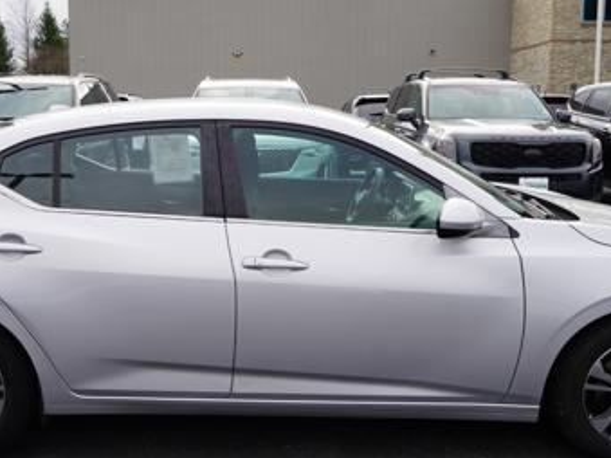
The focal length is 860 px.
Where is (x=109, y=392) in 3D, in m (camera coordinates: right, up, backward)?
(-0.81, -0.67, -3.47)

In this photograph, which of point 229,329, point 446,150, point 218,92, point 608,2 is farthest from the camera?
point 608,2

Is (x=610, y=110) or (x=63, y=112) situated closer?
(x=63, y=112)

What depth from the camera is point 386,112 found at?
12337 millimetres

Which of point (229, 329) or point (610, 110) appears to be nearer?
point (229, 329)

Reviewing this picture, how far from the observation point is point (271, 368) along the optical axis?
11.3 feet

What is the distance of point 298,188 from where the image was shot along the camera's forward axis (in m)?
3.58

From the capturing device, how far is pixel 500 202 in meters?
3.68

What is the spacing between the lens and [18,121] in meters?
3.74

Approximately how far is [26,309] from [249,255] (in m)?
0.91

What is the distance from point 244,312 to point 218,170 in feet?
1.99

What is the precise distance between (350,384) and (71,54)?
32.5 m

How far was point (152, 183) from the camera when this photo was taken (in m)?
3.53

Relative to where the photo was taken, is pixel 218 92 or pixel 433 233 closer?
pixel 433 233

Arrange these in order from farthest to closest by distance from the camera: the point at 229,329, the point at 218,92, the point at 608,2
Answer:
the point at 608,2
the point at 218,92
the point at 229,329

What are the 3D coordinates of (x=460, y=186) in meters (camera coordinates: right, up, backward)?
(0.64, 0.17, -3.59)

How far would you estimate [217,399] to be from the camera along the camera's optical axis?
138 inches

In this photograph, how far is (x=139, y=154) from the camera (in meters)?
3.53

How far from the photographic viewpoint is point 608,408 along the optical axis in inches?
144

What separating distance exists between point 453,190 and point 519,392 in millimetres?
866

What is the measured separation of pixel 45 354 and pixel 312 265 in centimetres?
114

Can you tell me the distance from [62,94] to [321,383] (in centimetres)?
796

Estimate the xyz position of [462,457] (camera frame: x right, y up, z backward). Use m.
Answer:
(0.68, -0.99, -3.76)
